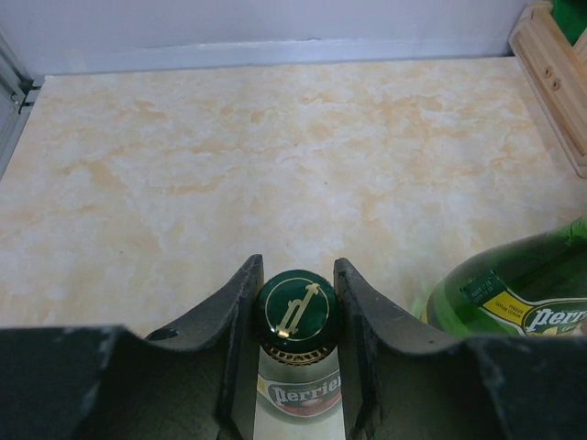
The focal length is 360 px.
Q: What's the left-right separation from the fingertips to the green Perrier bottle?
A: right 10.6 centimetres
